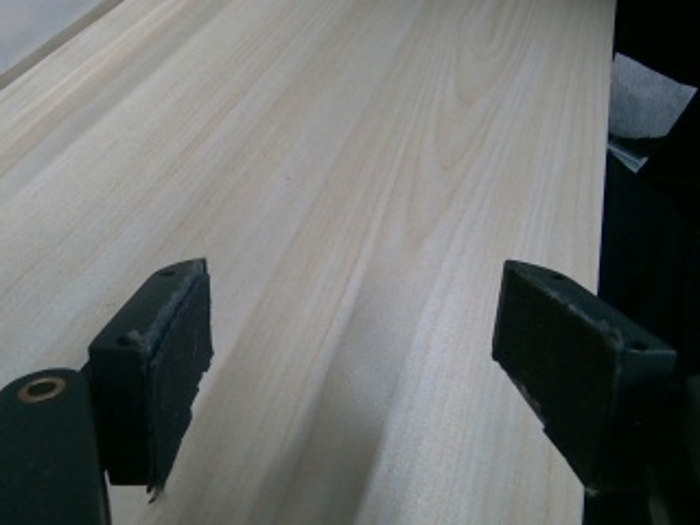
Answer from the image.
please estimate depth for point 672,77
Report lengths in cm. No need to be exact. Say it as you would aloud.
one hundred thirty-four centimetres
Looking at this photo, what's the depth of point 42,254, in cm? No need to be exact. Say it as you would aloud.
twelve centimetres
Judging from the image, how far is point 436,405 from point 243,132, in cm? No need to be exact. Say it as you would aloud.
eleven centimetres
